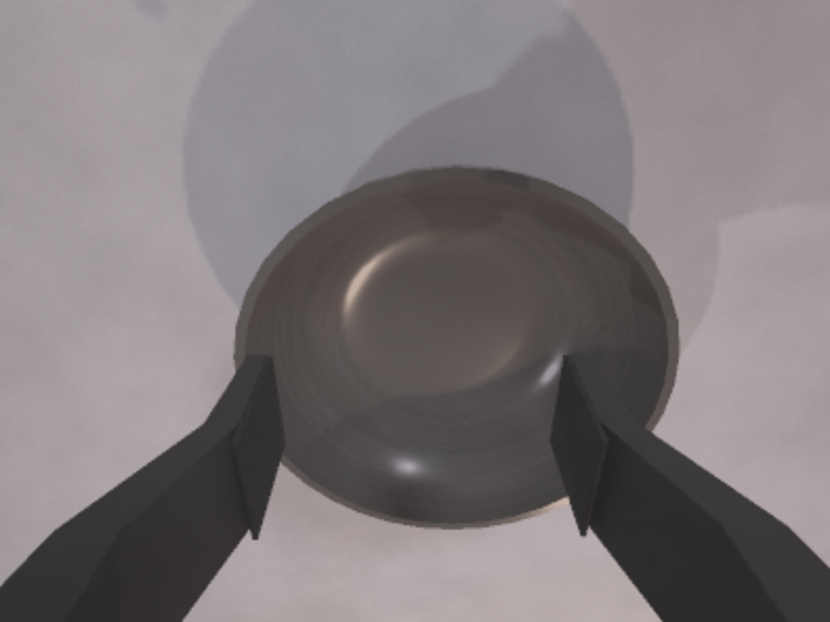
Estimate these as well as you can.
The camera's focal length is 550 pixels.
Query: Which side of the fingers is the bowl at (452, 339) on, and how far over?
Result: right: 1.3 cm
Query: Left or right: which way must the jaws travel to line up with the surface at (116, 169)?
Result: left
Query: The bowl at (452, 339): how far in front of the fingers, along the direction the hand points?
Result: 6.5 cm
